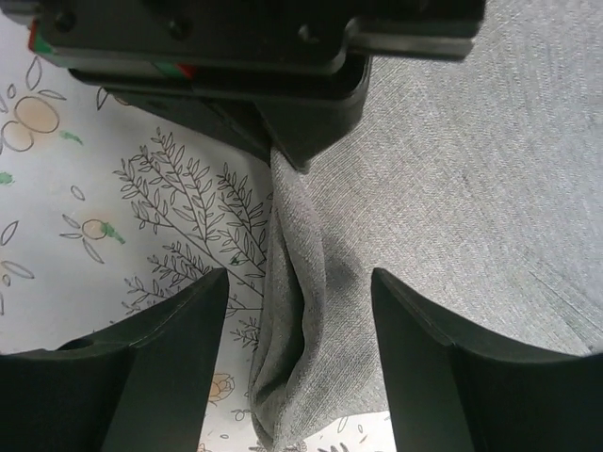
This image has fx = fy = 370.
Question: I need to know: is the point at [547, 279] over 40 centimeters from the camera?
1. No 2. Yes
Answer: 1

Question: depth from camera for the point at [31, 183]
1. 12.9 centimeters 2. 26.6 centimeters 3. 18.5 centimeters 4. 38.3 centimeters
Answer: 1

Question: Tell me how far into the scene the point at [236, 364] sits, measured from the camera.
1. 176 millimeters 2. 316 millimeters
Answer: 1

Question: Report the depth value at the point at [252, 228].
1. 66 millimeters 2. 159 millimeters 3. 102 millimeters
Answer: 2

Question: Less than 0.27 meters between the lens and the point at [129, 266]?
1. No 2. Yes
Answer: 2

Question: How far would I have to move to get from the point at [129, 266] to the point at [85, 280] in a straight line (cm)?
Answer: 1.7 centimeters

